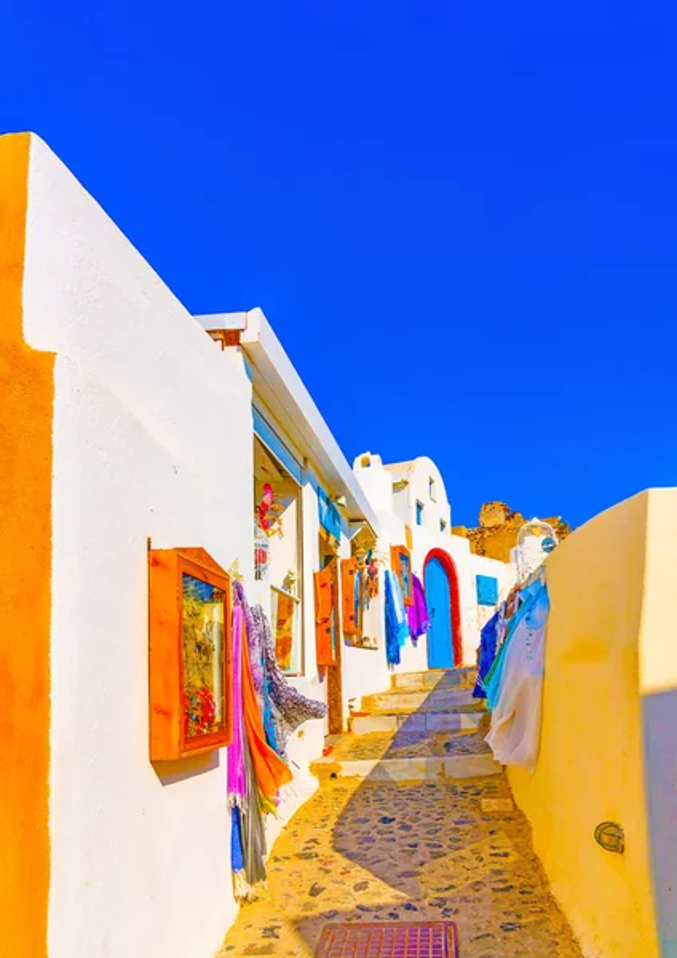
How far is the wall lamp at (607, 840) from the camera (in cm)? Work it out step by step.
Opposite edges: (609, 820), (609, 852)
Real size ≈ 13.4 cm
Size in the image = 852 - 820 = 32 px
Focal length ≈ 890 px
Depth = focal length × real size / size in the image = 890 × 13.4 / 32 = 372.7 cm
